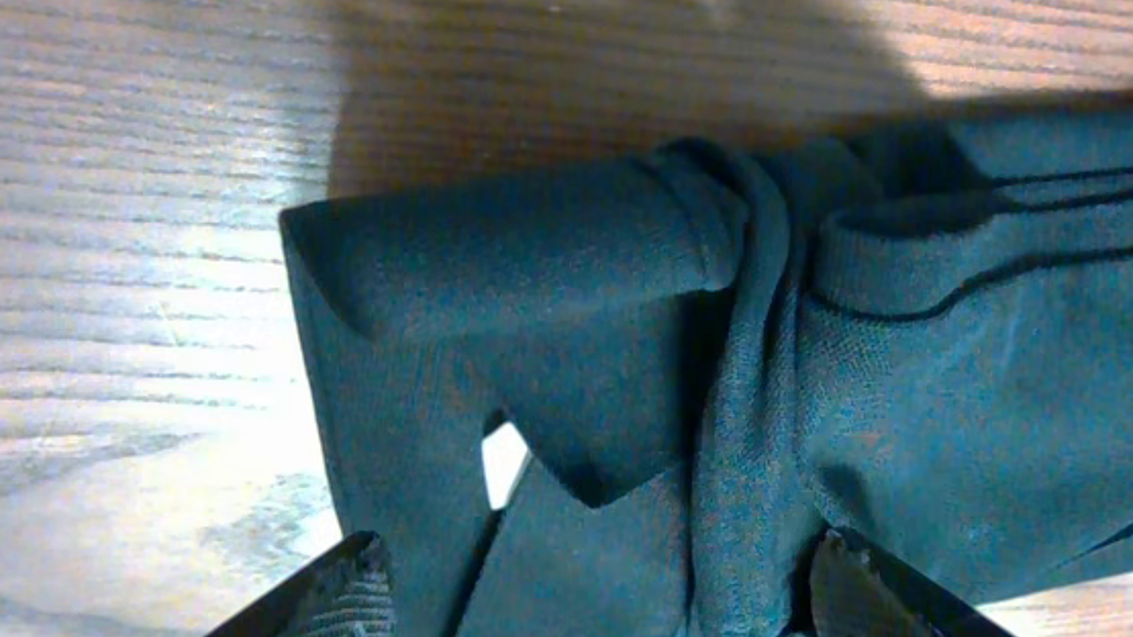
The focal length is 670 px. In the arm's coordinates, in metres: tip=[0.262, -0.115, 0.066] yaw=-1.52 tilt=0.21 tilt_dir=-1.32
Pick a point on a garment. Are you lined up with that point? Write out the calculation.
Garment: at (893, 331)
Spot straight below the gripper: (550, 388)
Gap right in the picture: about 0.070 m
Gap up in the picture: about 0.013 m
Picture right, in the arm's axes = (cos(yaw), sin(yaw)) = (cos(-1.52), sin(-1.52)) = (0.051, -0.999)
Picture up, in the arm's axes = (-sin(yaw), cos(yaw)) = (0.999, 0.051)
Move = gap right * picture right + gap up * picture up = 0.070 * (0.051, -0.999) + 0.013 * (0.999, 0.051) = (0.017, -0.069) m
Target = tip + move = (0.262, -0.115) + (0.017, -0.069) = (0.279, -0.184) m
Length of the move = sqrt(0.017^2 + (-0.069)^2) = 0.071 m
Lined up (within 0.02 m)? 0.071 >= 0.02, so no
